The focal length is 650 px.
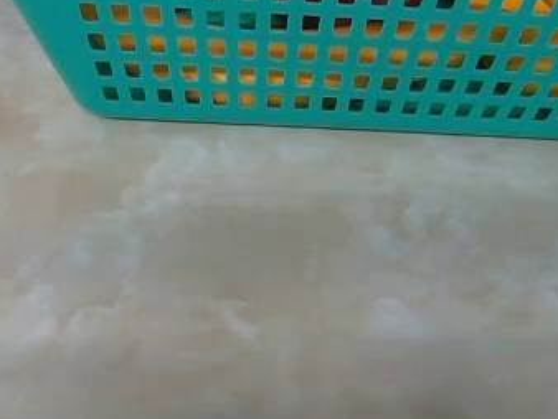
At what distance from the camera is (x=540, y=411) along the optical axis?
0.621 ft

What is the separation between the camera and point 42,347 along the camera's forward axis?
0.644ft

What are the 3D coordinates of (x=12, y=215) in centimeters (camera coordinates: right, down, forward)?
(-9.6, 0.2, 23.2)

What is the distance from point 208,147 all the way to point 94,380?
107 millimetres

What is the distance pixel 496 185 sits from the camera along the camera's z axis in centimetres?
25.4

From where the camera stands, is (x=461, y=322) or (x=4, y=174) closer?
(x=461, y=322)

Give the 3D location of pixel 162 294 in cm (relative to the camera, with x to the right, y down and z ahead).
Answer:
(-3.8, 2.8, 21.2)

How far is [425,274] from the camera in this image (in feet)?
0.73

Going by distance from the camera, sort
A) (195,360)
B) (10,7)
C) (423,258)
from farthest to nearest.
(10,7), (423,258), (195,360)

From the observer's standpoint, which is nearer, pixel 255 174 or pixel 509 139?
pixel 255 174

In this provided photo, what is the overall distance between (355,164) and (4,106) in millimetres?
150

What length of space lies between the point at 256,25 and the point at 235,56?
15 millimetres

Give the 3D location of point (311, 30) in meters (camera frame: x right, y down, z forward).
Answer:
(0.011, -0.062, 0.223)

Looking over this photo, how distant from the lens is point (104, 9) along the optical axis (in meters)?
0.21

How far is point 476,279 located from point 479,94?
0.238 ft

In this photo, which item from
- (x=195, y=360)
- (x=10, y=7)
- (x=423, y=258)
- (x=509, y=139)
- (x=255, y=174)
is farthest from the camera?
(x=10, y=7)

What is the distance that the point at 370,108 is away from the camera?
255 millimetres

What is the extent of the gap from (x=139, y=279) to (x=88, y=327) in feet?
0.08

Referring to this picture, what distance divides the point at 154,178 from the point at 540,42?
0.482 feet

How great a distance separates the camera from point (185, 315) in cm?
20.7

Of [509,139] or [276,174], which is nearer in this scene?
[276,174]

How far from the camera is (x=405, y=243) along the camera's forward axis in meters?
0.23

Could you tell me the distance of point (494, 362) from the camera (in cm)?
20.0
